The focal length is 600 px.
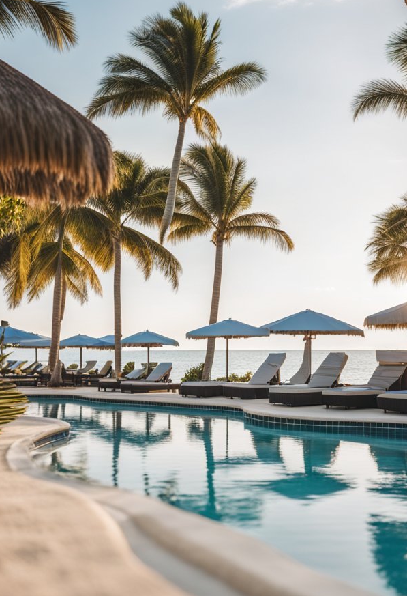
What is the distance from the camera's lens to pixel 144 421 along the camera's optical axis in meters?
12.8

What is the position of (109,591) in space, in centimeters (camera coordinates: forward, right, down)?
(262, -41, 128)

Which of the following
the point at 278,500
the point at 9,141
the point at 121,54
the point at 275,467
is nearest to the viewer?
the point at 9,141

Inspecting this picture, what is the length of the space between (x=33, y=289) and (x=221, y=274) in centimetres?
777

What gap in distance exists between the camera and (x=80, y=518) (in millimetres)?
3677

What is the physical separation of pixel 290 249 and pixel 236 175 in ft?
10.2

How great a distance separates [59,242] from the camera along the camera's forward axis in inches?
831

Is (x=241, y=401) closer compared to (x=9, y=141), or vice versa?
(x=9, y=141)

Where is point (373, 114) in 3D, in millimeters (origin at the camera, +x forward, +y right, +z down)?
(15395, 4433, -4786)

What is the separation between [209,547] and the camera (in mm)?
3079

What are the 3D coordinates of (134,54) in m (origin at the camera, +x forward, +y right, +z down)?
(18.55, -2.13, -7.56)

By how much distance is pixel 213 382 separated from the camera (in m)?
16.3

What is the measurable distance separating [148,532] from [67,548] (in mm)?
511

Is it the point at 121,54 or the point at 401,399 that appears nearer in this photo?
the point at 401,399

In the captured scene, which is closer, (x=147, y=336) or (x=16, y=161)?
(x=16, y=161)

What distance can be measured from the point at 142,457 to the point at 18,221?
4.56 meters

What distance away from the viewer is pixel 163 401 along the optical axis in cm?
1514

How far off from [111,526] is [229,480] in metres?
3.65

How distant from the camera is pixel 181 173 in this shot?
66.9 ft

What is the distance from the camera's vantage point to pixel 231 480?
6973 millimetres

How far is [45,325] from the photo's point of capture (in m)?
48.5

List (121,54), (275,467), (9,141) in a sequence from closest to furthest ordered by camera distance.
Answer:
1. (9,141)
2. (275,467)
3. (121,54)

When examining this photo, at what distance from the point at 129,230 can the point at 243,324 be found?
21.0 feet
